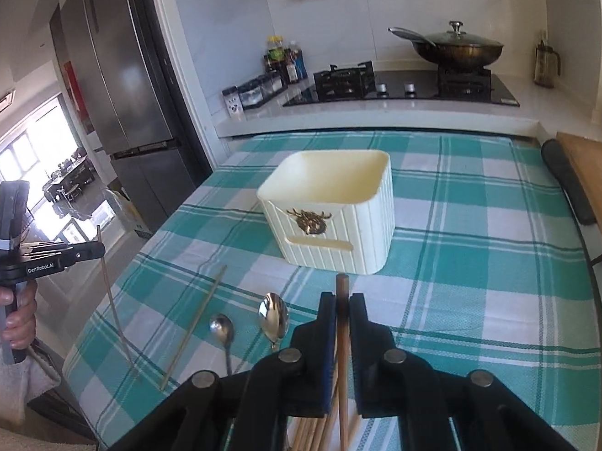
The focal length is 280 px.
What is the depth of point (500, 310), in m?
0.296
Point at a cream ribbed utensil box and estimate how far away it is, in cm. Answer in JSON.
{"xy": [331, 221], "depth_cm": 32.6}
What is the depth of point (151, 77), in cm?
74.0
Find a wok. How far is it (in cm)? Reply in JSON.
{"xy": [463, 50], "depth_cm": 64.3}
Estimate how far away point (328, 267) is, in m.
0.394
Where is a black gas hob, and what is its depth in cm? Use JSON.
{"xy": [336, 83], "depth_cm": 90.7}
